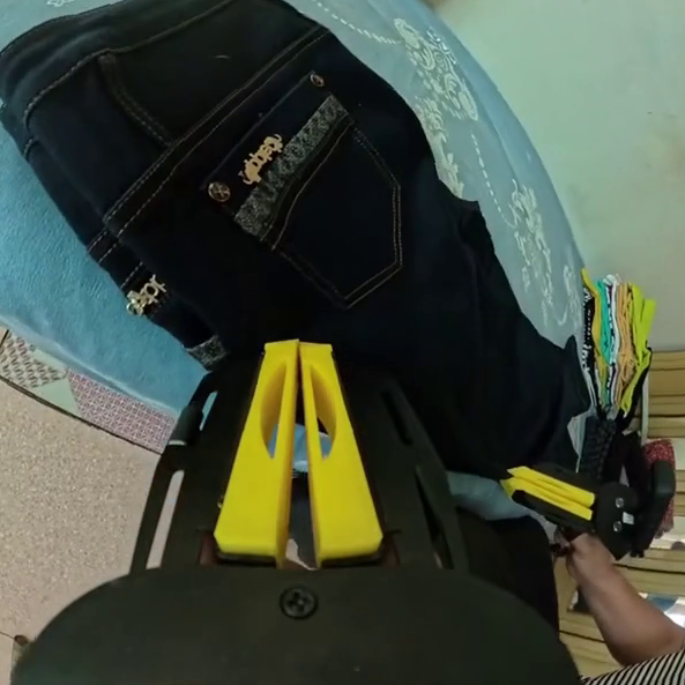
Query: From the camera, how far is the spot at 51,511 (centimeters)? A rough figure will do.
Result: The spot at 51,511 sits about 58 cm away.
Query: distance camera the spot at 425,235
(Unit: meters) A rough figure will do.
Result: It's about 0.35 m away.
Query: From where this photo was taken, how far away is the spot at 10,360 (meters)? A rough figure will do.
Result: I'd estimate 0.54 m.
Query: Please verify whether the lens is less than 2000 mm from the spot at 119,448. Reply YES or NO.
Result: YES
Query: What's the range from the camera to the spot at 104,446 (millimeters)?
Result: Estimated at 711 mm.
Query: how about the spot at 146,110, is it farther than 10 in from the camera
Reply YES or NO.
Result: NO
